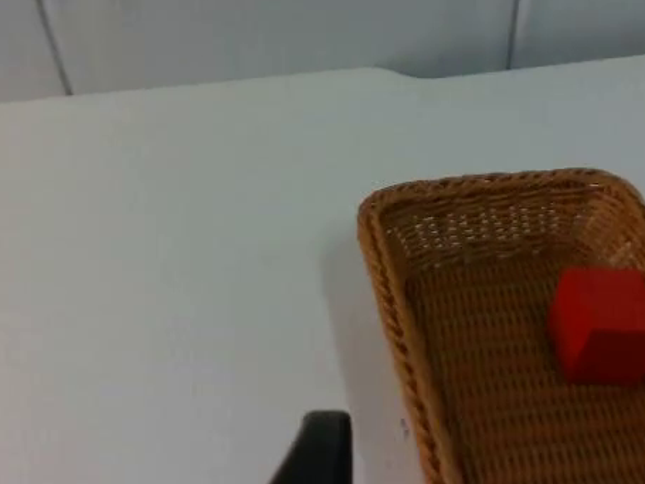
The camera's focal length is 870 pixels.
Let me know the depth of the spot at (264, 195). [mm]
663 millimeters
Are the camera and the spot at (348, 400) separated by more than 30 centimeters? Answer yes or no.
yes
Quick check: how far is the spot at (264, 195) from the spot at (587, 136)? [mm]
271 millimeters
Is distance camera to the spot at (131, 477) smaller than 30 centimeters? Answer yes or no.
no
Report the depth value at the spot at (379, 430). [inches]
20.1 inches
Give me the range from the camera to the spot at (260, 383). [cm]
53.7 centimeters
